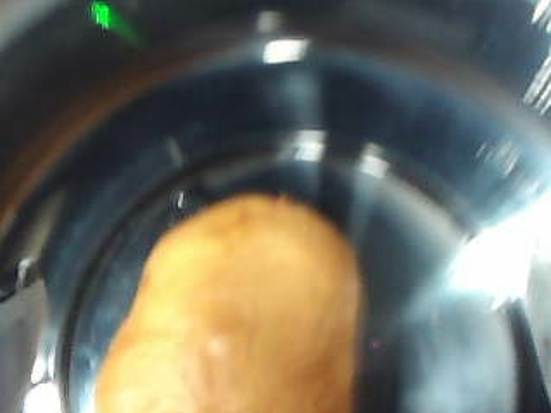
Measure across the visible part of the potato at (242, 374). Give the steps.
Actual size ≈ 5.7 cm
Edges: (101, 365), (354, 382)
Size in pixels = √((354 - 101)² + (382 - 365)²) = 254 px
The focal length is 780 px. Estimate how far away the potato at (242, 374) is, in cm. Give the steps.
Distance from the camera = focal length · actual size / size in pixels = 780 · 5.7 / 254 = 17.5 cm
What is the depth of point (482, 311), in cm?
23.2
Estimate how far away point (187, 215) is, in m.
0.25
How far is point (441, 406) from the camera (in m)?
0.23
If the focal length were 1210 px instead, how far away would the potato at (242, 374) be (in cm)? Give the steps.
Distance from the camera = focal length · actual size / size in pixels = 1210 · 5.7 / 254 = 27.2 cm
